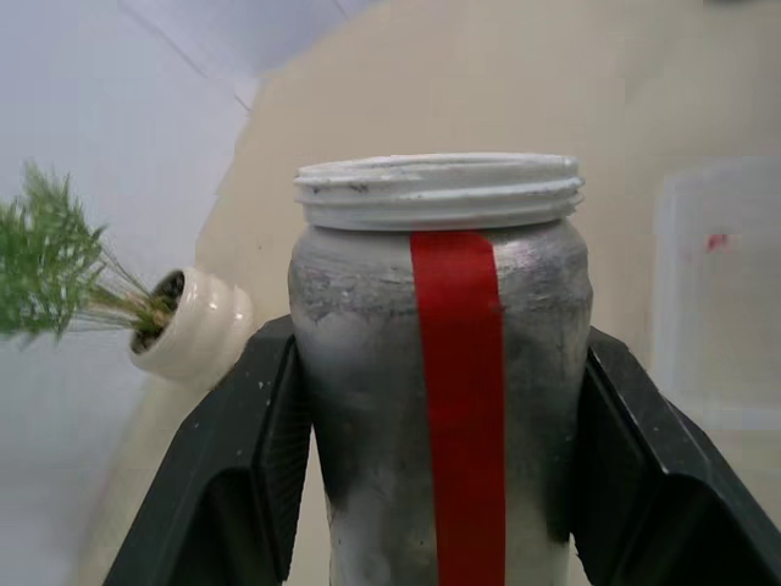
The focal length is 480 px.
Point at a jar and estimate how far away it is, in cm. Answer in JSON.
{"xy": [441, 366], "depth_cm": 6.1}
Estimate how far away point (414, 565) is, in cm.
7.1
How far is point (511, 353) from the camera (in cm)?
6.1
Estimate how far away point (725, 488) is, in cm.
5.7
